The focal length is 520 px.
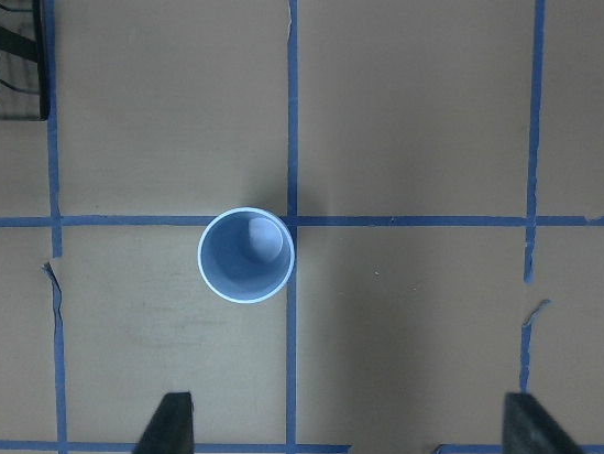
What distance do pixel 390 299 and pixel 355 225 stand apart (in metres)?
0.085

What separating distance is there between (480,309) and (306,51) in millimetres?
316

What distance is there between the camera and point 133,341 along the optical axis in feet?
1.791

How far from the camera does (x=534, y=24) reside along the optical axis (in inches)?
19.50

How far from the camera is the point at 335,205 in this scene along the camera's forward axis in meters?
0.524

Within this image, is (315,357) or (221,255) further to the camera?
(315,357)

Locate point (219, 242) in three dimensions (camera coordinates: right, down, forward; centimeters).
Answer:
(-7.9, 1.5, 49.5)

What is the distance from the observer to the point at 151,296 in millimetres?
540

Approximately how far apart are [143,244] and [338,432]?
0.939 feet

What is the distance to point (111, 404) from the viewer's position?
555mm

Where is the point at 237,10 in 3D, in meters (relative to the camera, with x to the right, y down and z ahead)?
(-0.063, -0.211, 0.501)

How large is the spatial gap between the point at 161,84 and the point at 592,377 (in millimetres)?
537

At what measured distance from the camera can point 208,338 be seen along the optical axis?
0.545 meters

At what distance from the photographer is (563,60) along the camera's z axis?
19.64 inches

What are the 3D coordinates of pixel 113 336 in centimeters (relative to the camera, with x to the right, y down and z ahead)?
(-19.8, 11.5, 54.6)

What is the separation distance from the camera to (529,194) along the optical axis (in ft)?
1.693

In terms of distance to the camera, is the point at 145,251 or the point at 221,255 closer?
the point at 221,255

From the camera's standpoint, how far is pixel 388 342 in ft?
1.770

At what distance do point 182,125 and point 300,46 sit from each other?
141mm

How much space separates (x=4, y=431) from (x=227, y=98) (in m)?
0.429
